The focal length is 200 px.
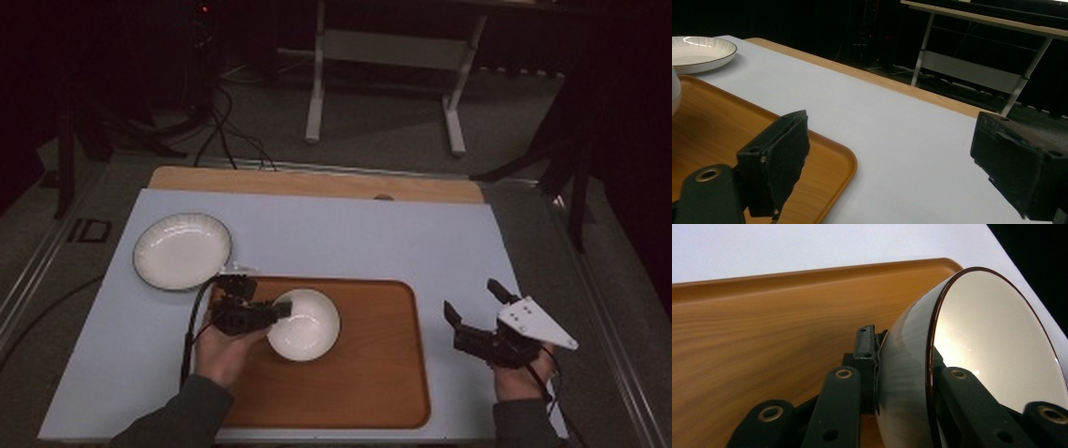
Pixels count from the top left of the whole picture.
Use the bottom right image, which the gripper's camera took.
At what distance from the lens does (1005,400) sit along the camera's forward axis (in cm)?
16.2

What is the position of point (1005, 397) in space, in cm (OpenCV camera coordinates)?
(10.9, 4.9, 16.3)

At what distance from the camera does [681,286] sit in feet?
0.425

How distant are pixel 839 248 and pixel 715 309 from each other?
0.135 meters

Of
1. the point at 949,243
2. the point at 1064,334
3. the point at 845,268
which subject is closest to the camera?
the point at 845,268

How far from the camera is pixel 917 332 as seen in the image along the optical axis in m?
0.082

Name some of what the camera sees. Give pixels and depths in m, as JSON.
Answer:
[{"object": "bowl", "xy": [970, 350], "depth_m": 0.172}, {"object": "tray", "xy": [765, 326], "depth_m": 0.151}]

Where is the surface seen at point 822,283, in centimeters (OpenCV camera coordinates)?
(-4.4, -4.9, 18.8)

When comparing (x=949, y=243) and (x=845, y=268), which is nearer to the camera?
(x=845, y=268)

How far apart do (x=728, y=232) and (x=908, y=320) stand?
0.177 m

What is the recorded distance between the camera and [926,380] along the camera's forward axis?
0.233ft

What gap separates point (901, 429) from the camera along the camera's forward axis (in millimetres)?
77

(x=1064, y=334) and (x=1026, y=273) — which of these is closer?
(x=1064, y=334)

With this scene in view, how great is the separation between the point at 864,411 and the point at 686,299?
14.2cm

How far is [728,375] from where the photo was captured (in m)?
0.129

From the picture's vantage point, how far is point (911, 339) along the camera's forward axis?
83 mm

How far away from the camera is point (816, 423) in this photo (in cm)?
5.2

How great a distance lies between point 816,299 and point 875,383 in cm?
11.8
